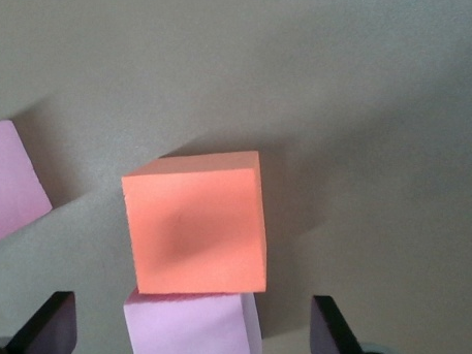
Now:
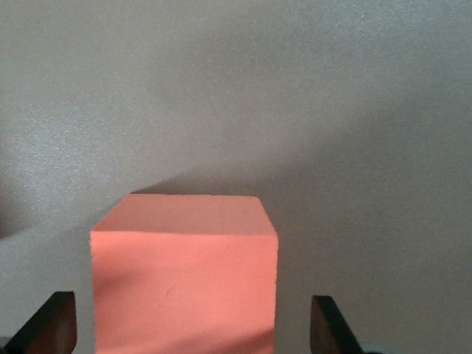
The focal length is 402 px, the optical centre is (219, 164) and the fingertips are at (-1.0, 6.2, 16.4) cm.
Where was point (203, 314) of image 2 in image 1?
[207, 230]
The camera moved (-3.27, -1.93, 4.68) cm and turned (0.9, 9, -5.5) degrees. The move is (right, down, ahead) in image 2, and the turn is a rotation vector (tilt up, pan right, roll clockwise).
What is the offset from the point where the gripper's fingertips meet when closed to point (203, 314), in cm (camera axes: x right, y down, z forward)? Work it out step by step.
Match in image 1: (207, 230)
Lens distortion: small
Without the rotation = (207, 230) rotated by (-0.9, -9, 5.5) degrees = (136, 233)
Parallax in y = 233 − 314 = -81 px
Pixels from centre = 233 − 164 = 69 px
Depth = (focal length × move down − pixels from centre × move ahead) ÷ parallax = (402 × (-1.93) − 69 × 4.68) ÷ (-81) = (-775.86 − 322.92) ÷ (-81) = -1098.78 ÷ (-81) = 13.6 cm
Right of the camera = (x − centre x) × depth ÷ focal length = (203 − 219) × 13.6 ÷ 402 = -0.5 cm
Down from the camera = (y − centre y) × depth ÷ focal length = (314 − 164) × 13.6 ÷ 402 = 5.1 cm
Offset = (right, down, depth) − fingertips = (-0.5, 5.1, 13.6) − (-1.0, 6.2, 16.4) = (0.5, -1.1, -2.8) cm
Is that point where the fingertips would close? maybe
